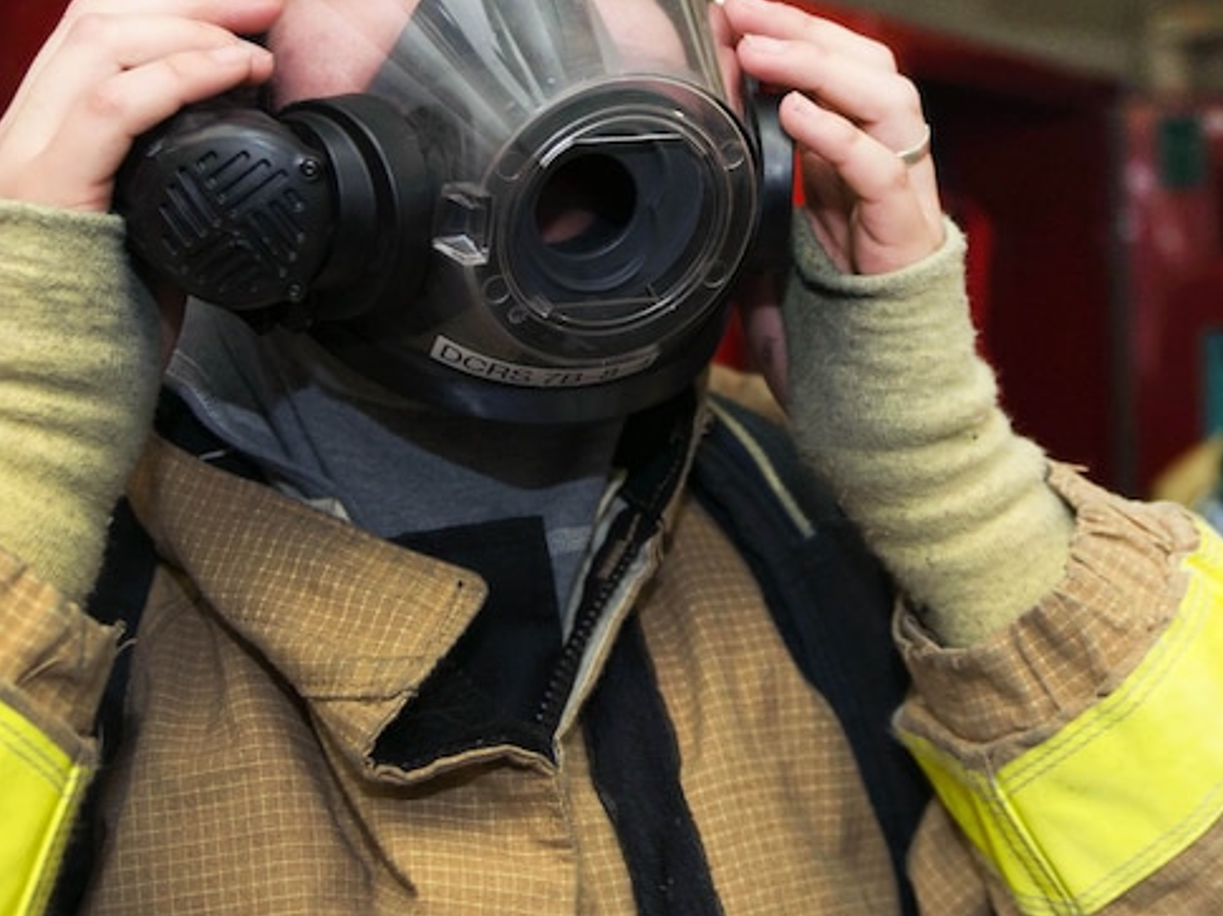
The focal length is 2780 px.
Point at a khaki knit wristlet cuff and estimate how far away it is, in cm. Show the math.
Location: (919, 437)
Endpoints: (803, 228), (1012, 619)
Size in the image = √((1012 - 803)² + (619 - 228)²) = 443 px
Physical size ≈ 15.3 cm
Distance from the camera = focal length × physical size / size in the image = 2780 × 15.3 / 443 = 96.0 cm
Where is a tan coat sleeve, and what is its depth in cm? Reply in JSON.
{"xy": [1211, 907], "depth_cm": 94.4}
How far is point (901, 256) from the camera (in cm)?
96.4
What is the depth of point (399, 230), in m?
0.91
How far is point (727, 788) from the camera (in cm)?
101.4
